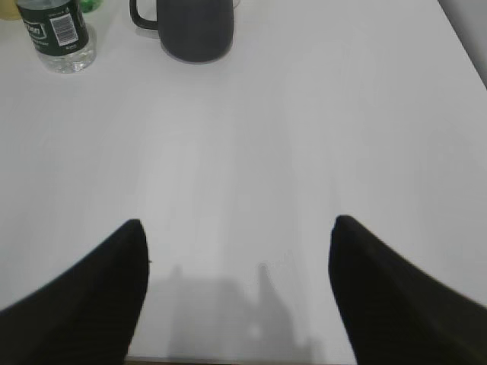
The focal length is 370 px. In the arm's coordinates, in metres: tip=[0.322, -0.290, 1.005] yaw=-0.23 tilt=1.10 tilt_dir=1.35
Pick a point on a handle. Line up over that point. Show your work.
Handle: at (148, 24)
Where the gripper would land: (241, 364)
Offset right in the image ≈ -0.105 m
Offset up in the image ≈ 0.353 m
Image right, in the arm's axes = (cos(yaw), sin(yaw)) = (cos(-0.23), sin(-0.23)) = (0.974, -0.228)
Image up, in the arm's axes = (-sin(yaw), cos(yaw)) = (0.228, 0.974)
Move = offset right · image right + offset up · image up = -0.105 · (0.974, -0.228) + 0.353 · (0.228, 0.974) = (-0.022, 0.368) m
New position = tip + move = (0.322, -0.290) + (-0.022, 0.368) = (0.300, 0.078) m
Distance to move = √((-0.022)² + 0.368²) = 0.369 m
Lined up to begin with (within 0.02 m)? 0.369 ≥ 0.02, so no
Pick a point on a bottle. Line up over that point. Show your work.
Bottle: at (63, 41)
Where the gripper would land: (241, 364)
Offset right in the image ≈ -0.175 m
Offset up in the image ≈ 0.283 m
Image right, in the arm's axes = (cos(yaw), sin(yaw)) = (cos(-0.23), sin(-0.23)) = (0.974, -0.228)
Image up, in the arm's axes = (-sin(yaw), cos(yaw)) = (0.228, 0.974)
Move = offset right · image right + offset up · image up = -0.175 · (0.974, -0.228) + 0.283 · (0.228, 0.974) = (-0.106, 0.316) m
New position = tip + move = (0.322, -0.290) + (-0.106, 0.316) = (0.216, 0.026) m
Distance to move = √((-0.106)² + 0.316²) = 0.333 m
Lined up to begin with (within 0.02 m)? 0.333 ≥ 0.02, so no
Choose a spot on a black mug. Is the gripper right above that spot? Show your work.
Black mug: at (195, 28)
Where the gripper would land: (241, 364)
Offset right in the image ≈ -0.045 m
Offset up in the image ≈ 0.307 m
Image right, in the arm's axes = (cos(yaw), sin(yaw)) = (cos(-0.23), sin(-0.23)) = (0.974, -0.228)
Image up, in the arm's axes = (-sin(yaw), cos(yaw)) = (0.228, 0.974)
Move = offset right · image right + offset up · image up = -0.045 · (0.974, -0.228) + 0.307 · (0.228, 0.974) = (0.026, 0.309) m
New position = tip + move = (0.322, -0.290) + (0.026, 0.309) = (0.348, 0.019) m
Distance to move = √(0.026² + 0.309²) = 0.310 m
Lined up (within 0.02 m)? 0.310 ≥ 0.02, so no
